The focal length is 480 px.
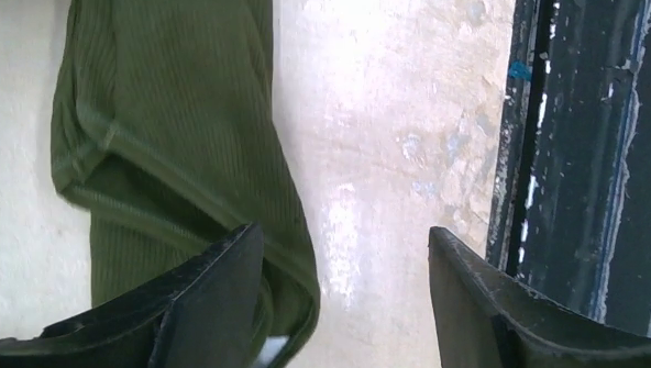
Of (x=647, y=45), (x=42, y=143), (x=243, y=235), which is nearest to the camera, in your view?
(x=243, y=235)

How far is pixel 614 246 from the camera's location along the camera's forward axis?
276 millimetres

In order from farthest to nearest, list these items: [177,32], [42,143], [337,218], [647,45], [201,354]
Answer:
[647,45]
[337,218]
[42,143]
[177,32]
[201,354]

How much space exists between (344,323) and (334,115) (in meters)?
0.105

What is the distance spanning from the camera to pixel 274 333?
0.660 ft

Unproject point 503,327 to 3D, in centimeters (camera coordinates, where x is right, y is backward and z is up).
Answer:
(2.8, -7.3, -2.2)

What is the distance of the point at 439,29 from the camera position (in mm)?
227

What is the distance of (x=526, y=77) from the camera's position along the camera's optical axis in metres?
0.246

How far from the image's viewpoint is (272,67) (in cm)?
20.2

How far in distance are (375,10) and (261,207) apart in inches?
4.14

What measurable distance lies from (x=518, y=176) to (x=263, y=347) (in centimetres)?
16.0

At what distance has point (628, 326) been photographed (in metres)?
0.291

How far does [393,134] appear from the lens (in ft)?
0.759

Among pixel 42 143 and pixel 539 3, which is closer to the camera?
pixel 42 143

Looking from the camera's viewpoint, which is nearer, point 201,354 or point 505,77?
point 201,354

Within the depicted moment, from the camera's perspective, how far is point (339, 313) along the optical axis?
0.794ft

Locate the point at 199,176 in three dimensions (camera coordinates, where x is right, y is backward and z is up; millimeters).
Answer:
(-47, -183, 3)

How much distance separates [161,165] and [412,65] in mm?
125

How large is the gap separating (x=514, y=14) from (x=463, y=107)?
0.186ft

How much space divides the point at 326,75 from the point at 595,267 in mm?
202

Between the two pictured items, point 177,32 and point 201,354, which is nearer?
point 201,354

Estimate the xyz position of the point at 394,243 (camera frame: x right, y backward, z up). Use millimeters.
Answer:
(36, -243, -30)

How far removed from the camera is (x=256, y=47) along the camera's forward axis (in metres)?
0.186
